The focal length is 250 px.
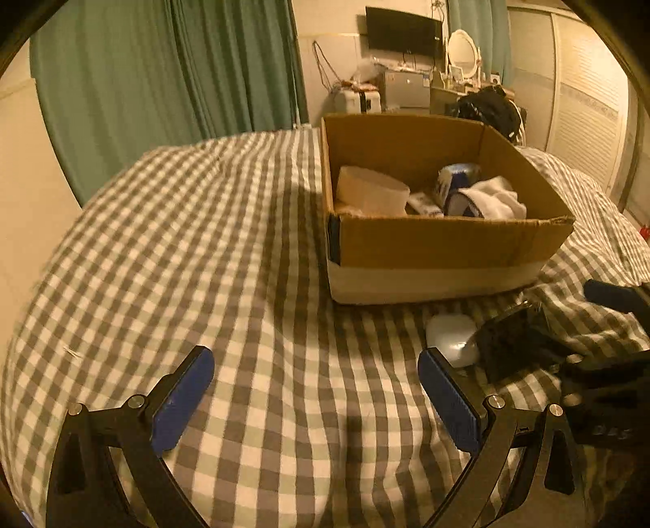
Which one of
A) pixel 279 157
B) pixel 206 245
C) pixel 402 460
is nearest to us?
pixel 402 460

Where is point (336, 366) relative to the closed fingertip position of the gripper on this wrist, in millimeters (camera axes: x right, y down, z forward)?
(16, 29, 41)

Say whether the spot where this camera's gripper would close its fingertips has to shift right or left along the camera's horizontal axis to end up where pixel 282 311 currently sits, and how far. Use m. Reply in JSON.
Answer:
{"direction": "left", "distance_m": 0.024}

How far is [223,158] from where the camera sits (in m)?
0.354

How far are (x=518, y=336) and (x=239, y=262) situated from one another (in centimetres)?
24.1

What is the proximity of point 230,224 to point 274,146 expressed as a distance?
21.1 cm

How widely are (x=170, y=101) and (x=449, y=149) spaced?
1724 mm

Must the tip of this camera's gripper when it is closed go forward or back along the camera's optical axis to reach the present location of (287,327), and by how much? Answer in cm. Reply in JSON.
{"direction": "forward", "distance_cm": 4.9}

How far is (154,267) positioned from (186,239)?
0.174ft

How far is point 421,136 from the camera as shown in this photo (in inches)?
9.78

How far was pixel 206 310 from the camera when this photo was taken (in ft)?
0.534

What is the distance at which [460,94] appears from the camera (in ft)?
4.352

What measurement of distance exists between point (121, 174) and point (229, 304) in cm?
23.1

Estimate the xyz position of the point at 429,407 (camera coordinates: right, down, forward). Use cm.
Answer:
(8.5, 9.6, 15.5)

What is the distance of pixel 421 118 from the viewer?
0.230 metres

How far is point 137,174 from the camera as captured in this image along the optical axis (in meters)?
0.222

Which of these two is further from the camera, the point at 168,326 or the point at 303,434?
the point at 168,326

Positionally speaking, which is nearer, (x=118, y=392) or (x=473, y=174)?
(x=118, y=392)

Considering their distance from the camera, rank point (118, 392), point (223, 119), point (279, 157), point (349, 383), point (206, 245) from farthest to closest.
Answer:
1. point (223, 119)
2. point (279, 157)
3. point (206, 245)
4. point (349, 383)
5. point (118, 392)

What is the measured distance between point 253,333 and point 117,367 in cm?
9.4

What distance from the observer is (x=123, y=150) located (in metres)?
0.726

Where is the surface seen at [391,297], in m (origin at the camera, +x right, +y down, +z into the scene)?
(0.059, 0.015, 0.187)

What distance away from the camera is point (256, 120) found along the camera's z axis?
6.071 ft

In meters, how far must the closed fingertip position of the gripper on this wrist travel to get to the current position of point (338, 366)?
0.053

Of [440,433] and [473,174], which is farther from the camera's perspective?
[473,174]

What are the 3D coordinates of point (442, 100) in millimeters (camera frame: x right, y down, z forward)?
(1067, -1488, 1495)

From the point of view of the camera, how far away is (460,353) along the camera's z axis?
0.559ft
